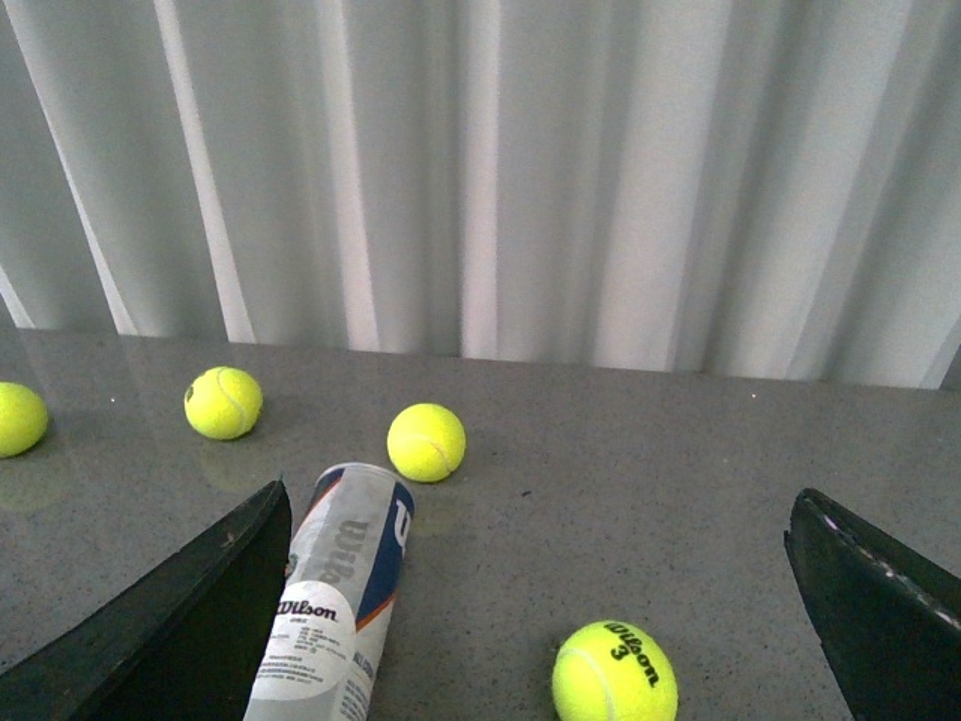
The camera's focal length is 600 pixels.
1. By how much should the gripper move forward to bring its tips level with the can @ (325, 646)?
About 12.2 cm
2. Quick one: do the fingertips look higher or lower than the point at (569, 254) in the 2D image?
Lower
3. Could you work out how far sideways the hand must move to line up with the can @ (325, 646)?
Left by 9.1 cm
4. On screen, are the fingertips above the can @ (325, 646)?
Yes
